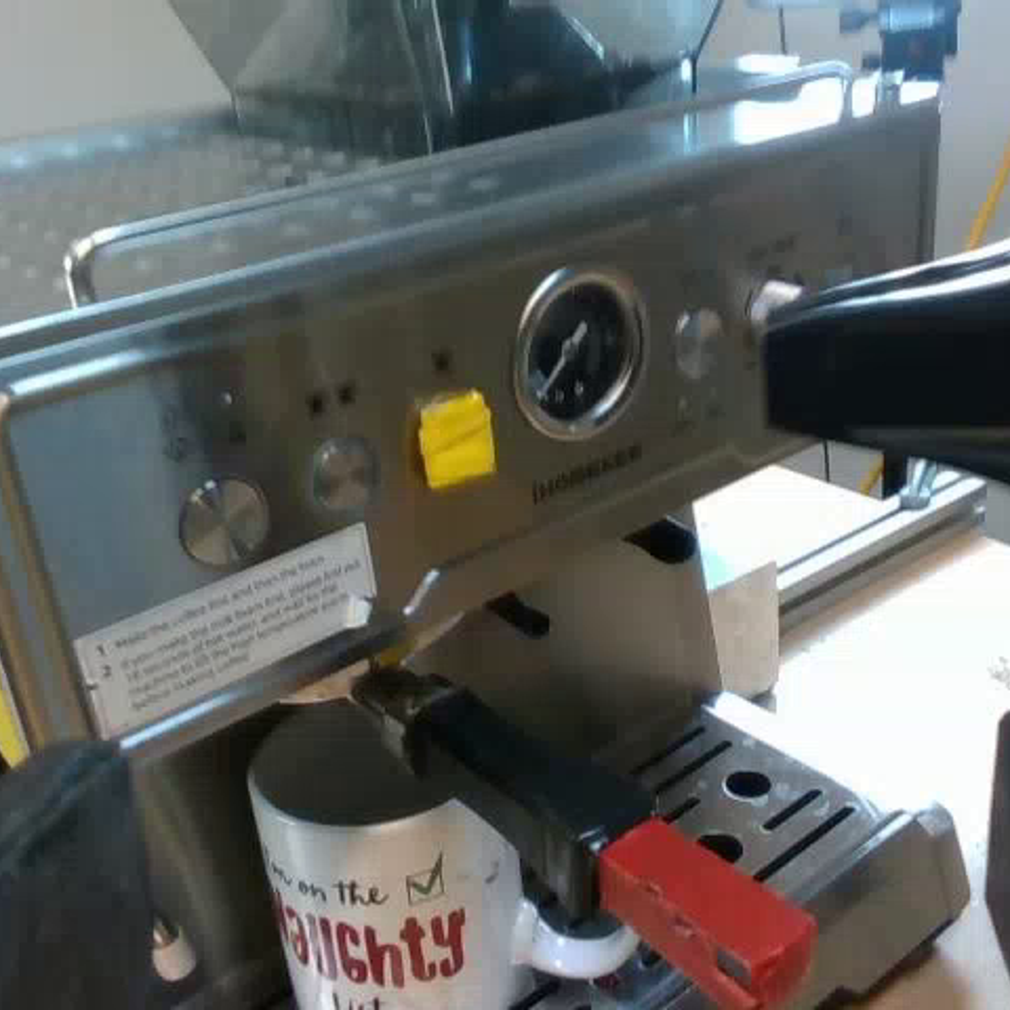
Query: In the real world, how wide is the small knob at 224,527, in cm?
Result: approx. 1.9 centimetres
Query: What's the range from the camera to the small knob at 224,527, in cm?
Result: approx. 27.0 centimetres
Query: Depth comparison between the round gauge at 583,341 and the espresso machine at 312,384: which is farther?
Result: the round gauge
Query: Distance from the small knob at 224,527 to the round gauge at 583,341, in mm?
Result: approx. 106 millimetres
